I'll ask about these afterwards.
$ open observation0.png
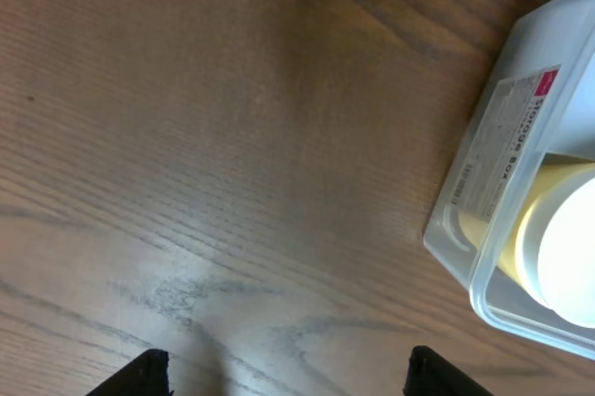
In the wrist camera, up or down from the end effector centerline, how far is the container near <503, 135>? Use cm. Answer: up 1.9
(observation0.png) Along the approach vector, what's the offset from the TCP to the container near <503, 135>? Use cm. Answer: 14.6
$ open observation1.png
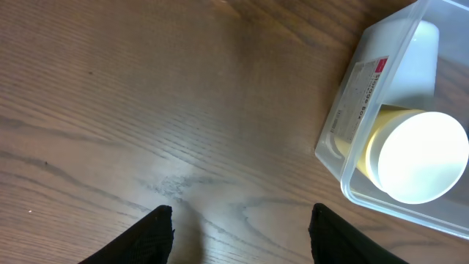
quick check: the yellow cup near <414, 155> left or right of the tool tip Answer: right
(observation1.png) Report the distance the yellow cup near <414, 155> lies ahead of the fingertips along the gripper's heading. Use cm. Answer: 9.4
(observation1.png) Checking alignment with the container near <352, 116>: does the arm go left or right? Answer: right
